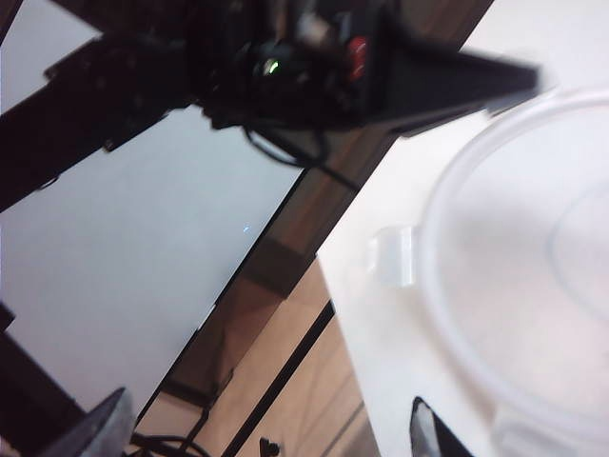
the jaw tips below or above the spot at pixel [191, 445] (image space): above
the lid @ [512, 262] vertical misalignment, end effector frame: down: 4 inches
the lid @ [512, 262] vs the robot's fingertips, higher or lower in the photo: higher
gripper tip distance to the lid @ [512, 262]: 10 inches
